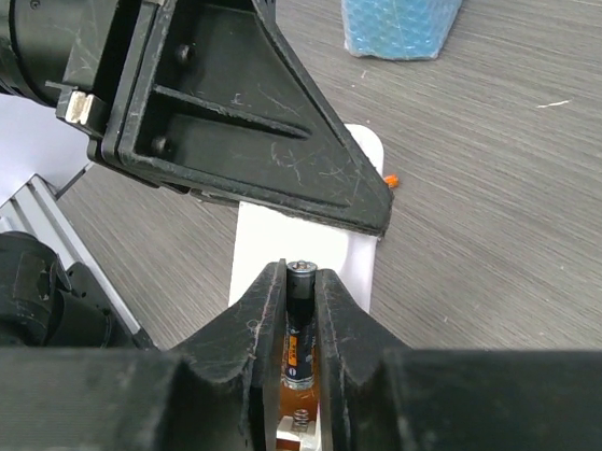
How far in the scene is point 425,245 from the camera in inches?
14.15

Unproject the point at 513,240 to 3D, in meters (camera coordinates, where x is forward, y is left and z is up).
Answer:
(0.334, -0.154, -0.011)

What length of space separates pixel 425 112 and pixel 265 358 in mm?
382

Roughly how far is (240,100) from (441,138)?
0.967 ft

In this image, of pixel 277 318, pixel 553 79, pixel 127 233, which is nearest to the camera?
pixel 277 318

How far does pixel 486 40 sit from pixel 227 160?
1.273ft

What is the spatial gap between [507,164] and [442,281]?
0.112 metres

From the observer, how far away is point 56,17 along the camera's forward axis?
0.492 ft

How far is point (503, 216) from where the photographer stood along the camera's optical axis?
34.6 cm

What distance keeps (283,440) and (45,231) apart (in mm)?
522

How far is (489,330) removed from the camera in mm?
310

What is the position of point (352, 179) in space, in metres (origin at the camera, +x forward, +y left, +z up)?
(0.143, -0.016, 0.014)

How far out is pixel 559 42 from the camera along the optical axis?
0.404 meters

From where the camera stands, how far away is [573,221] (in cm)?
32.3

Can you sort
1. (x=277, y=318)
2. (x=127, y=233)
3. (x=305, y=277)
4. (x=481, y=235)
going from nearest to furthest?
(x=277, y=318)
(x=305, y=277)
(x=481, y=235)
(x=127, y=233)

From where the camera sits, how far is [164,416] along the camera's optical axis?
0.121 ft

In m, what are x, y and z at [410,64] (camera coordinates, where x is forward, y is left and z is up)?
(0.464, -0.111, 0.162)

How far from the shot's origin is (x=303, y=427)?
143mm

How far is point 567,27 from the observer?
0.410m

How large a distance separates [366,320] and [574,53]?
0.406 m

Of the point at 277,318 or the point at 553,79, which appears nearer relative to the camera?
the point at 277,318

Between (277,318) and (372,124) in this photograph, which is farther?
(372,124)

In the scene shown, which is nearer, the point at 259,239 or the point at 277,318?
the point at 277,318
